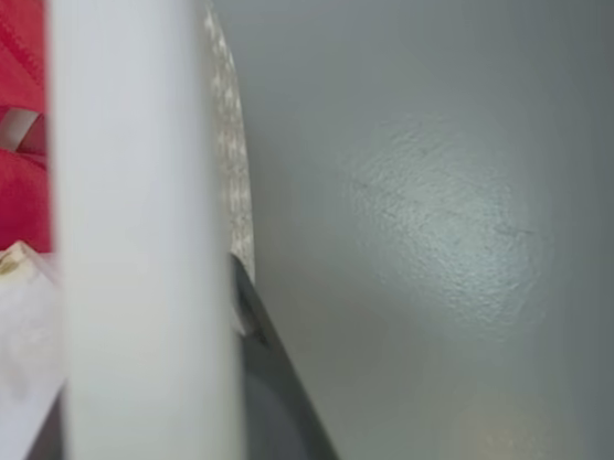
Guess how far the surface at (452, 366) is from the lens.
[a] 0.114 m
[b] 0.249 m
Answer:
b
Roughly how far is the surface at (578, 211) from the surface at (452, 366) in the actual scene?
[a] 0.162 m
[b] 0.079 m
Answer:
b
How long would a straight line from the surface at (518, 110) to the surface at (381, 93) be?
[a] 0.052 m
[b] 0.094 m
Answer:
a
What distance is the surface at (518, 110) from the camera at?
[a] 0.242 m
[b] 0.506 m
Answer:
a
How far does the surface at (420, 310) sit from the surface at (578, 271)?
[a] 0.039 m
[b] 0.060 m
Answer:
b
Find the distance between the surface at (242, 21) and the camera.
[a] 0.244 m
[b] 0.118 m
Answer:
a
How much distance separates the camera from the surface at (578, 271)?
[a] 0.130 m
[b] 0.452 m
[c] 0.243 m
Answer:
c
